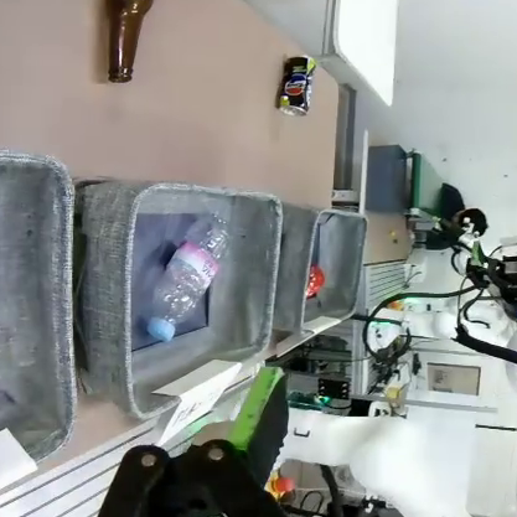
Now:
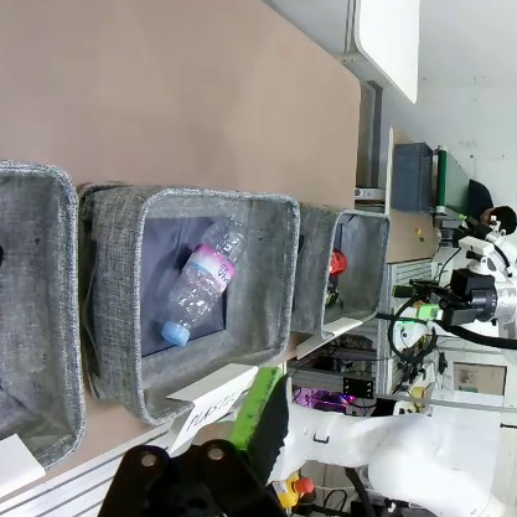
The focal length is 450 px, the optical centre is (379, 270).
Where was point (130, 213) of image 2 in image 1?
[122, 207]
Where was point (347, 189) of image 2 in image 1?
[326, 189]
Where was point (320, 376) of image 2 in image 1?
[295, 377]
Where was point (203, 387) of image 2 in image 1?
[189, 383]
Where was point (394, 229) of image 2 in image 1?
[370, 230]
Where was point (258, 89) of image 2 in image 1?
[242, 89]
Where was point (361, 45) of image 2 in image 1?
[339, 47]
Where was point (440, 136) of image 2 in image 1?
[414, 139]
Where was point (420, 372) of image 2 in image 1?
[395, 373]
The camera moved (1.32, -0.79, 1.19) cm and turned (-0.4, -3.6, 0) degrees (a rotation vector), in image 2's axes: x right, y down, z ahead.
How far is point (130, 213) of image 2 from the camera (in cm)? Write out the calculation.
Match in image 1: (122, 207)
Lens distortion: too large to triangulate
Estimated depth ≈ 33.9 cm
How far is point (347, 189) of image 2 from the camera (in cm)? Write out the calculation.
Match in image 1: (326, 189)
Lens distortion: small
Without the rotation = (326, 189) rotated by (0.4, 3.6, 0) degrees = (354, 186)
Shift in x = 354 - 347 = 7 px, too small to triangulate
Estimated depth ≈ 100.4 cm
